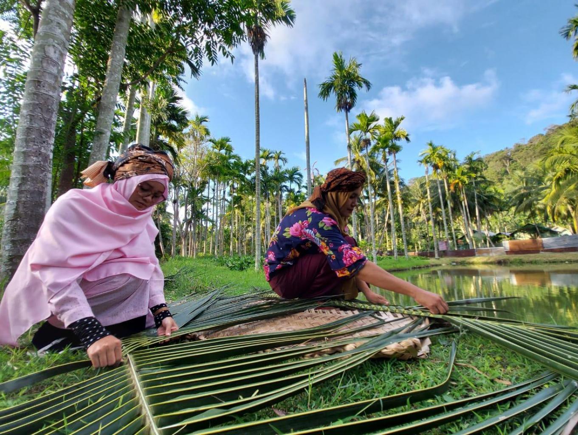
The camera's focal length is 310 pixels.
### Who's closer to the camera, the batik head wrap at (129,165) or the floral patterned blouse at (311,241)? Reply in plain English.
Of the batik head wrap at (129,165) and the floral patterned blouse at (311,241), nearest the camera position is the batik head wrap.

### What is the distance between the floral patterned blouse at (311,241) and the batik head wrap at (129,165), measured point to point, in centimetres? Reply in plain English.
As the crow flies, the floral patterned blouse at (311,241) to the batik head wrap at (129,165) is 72.8 centimetres.

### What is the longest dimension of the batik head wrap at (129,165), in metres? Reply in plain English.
In real life, the batik head wrap at (129,165) is about 0.307 metres long.

